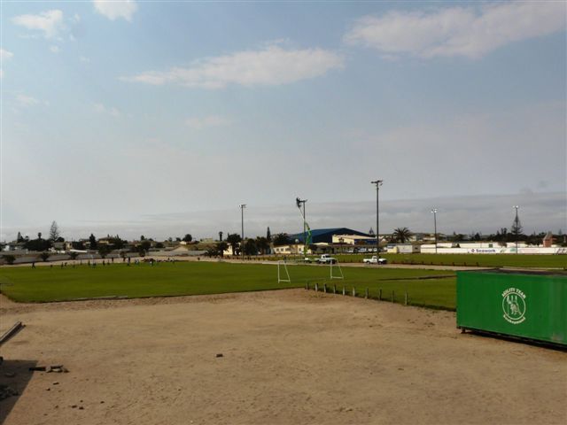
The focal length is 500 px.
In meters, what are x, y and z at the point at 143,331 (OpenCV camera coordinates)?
(-7.14, 6.10, 25.64)

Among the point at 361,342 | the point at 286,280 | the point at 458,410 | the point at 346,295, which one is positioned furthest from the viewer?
the point at 286,280

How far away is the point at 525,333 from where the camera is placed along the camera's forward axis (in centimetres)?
2034

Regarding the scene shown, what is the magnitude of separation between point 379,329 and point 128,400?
13.9 metres

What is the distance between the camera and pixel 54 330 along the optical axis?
2634cm

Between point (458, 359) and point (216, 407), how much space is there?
9.50 meters

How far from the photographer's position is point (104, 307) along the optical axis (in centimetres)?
3553

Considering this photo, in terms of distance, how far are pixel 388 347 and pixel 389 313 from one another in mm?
9185

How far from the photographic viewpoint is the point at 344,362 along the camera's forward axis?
18.3 meters

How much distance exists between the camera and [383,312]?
1195 inches

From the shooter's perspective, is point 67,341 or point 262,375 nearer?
point 262,375

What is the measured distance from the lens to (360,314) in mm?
29734

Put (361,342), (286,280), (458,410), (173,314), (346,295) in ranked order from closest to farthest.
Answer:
1. (458,410)
2. (361,342)
3. (173,314)
4. (346,295)
5. (286,280)

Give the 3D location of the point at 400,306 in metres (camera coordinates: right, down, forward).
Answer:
(7.50, 6.08, 32.25)

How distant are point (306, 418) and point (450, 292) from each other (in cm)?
3016

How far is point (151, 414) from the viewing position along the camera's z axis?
1302 cm

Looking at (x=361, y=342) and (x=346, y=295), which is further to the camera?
(x=346, y=295)

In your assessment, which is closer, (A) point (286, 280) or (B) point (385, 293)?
(B) point (385, 293)

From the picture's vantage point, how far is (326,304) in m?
35.3

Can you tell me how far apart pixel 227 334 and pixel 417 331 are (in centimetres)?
921

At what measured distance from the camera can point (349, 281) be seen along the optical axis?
176ft

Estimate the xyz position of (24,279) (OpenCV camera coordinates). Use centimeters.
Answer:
(-3542, 914, 6844)

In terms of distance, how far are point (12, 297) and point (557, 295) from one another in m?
41.7
